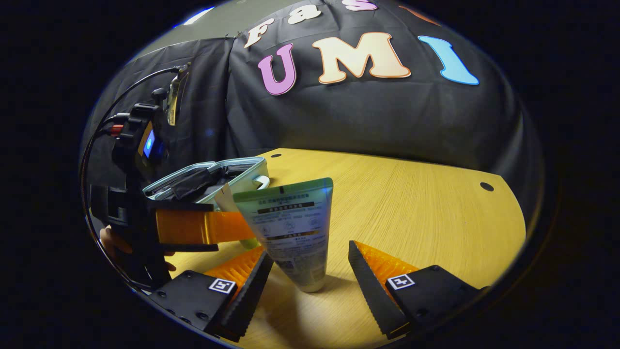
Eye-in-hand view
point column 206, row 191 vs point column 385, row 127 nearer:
Point column 206, row 191.
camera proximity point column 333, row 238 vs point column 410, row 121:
Point column 333, row 238.
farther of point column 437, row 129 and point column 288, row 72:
Point column 288, row 72.
